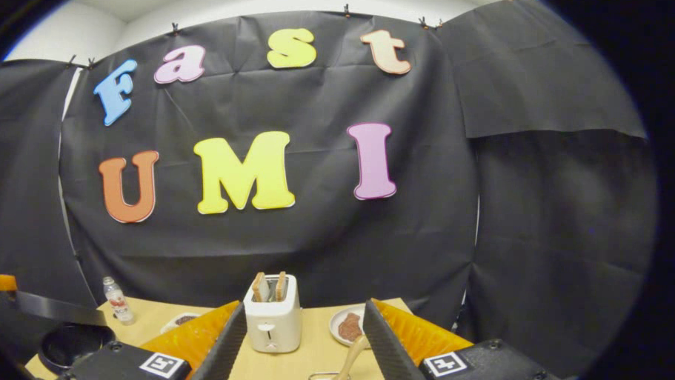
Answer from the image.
Comparing the spot at pixel x=373, y=53 and the spot at pixel x=158, y=103, the more distant object is the spot at pixel x=373, y=53.
From the lens, the spot at pixel x=173, y=227 is about 724 millimeters away.
From where the picture was taken, the spot at pixel x=463, y=260 is about 919 millimeters away.
